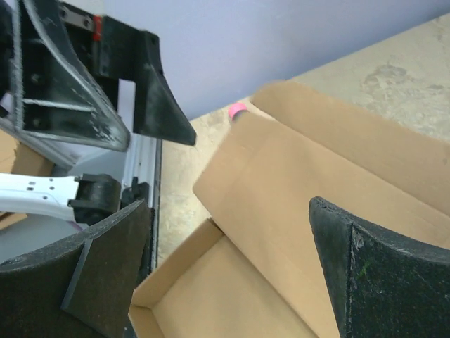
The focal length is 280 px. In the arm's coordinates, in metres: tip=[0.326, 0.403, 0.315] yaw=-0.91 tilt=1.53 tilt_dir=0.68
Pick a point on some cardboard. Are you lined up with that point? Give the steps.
Cardboard: pixel (247, 278)
Spot straight below the gripper: (308, 295)
Error right in the image ~ -0.096 m
Error up in the image ~ 0.043 m
Image right, in the arm's axes = (cos(yaw), sin(yaw)) = (cos(-0.91), sin(-0.91)) = (0.614, -0.790)
Image up, in the arm's axes = (-sin(yaw), cos(yaw)) = (0.790, 0.614)
Move = error right * image right + error up * image up = -0.096 * (0.614, -0.790) + 0.043 * (0.790, 0.614) = (-0.025, 0.102) m
Goal = tip + move = (0.326, 0.403) + (-0.025, 0.102) = (0.301, 0.505) m
Distance to move = sqrt((-0.025)**2 + 0.102**2) = 0.105 m
Lined up (within 0.02 m)? 0.105 >= 0.02, so no
